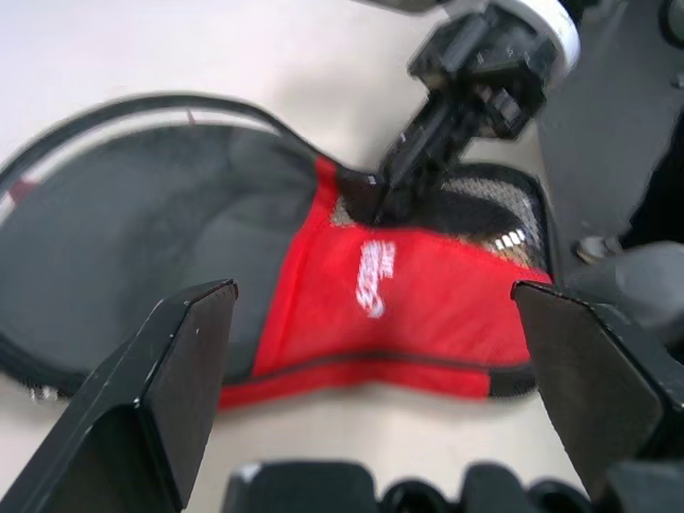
Query: Say which is nearer to the lens: the point at (40,394) or the point at (167,283).
Result: The point at (40,394).
Query: Length of the straight line joining the point at (485,408) and the point at (394,310)? Measure in cm. Round it.
Result: Approx. 5 cm.
Query: Can you tell how far the red panel at pixel (363,290) is from the camera? Measure in cm. Round it.
Result: Approx. 20 cm.
Query: Range to the point at (210,134)? Measure in cm. Round it.
Result: Approx. 25 cm.
Query: Has the point at (485,408) got more than 8 cm of space between it and the camera? Reply YES or NO.
Result: YES.
Query: Can you tell how far the point at (394,310) is from the camera? Measure in cm. Round it.
Result: Approx. 19 cm.
